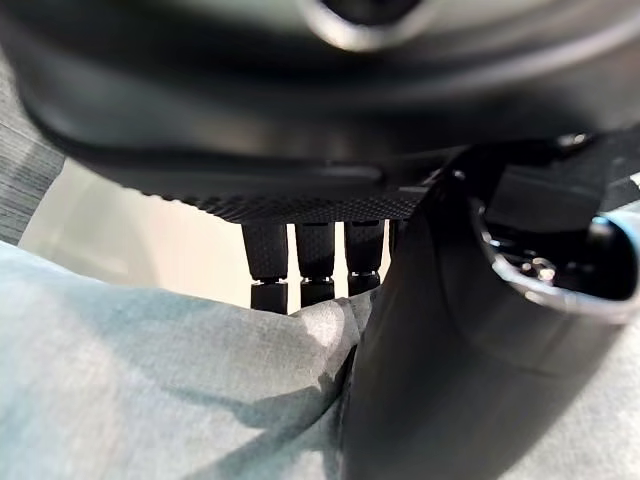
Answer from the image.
Input: How far away does the point at 306,464 sit from the point where this was shot, in m?
Output: 0.096m
Input: The point at 605,181 — depth, in m?
Output: 0.054m
Input: How far is the point at 338,19 located from the point at 454,278, in m?
Output: 0.048m
Input: Estimate depth: the point at 414,265. I need it in m.
Output: 0.069m
